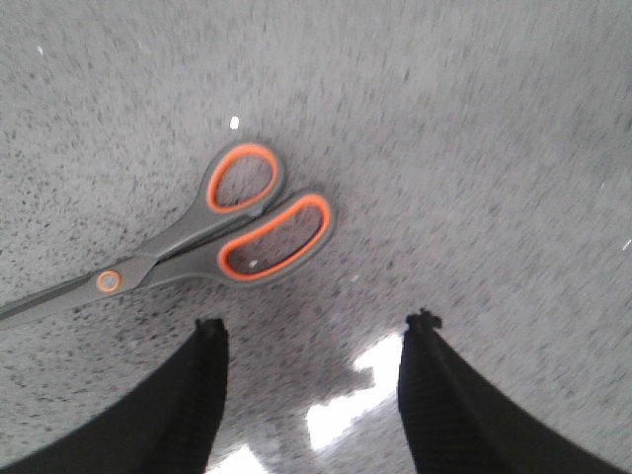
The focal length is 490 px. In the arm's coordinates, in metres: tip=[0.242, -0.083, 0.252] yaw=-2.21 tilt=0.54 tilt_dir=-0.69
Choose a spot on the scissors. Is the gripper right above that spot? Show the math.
Scissors: at (185, 251)
Where the gripper would land: (299, 330)
Error right in the picture ≈ -0.061 m
Error up in the picture ≈ 0.038 m
Picture right, in the arm's axes = (cos(yaw), sin(yaw)) = (cos(-2.21), sin(-2.21)) = (-0.597, -0.803)
Picture up, in the arm's axes = (-sin(yaw), cos(yaw)) = (0.803, -0.597)
Move = error right * picture right + error up * picture up = -0.061 * (-0.597, -0.803) + 0.038 * (0.803, -0.597) = (0.067, 0.026) m
New position = tip + move = (0.242, -0.083) + (0.067, 0.026) = (0.309, -0.057) m
Length of the move = sqrt(0.067^2 + 0.026^2) = 0.072 m
Lined up (within 0.02 m)? 0.072 >= 0.02, so no
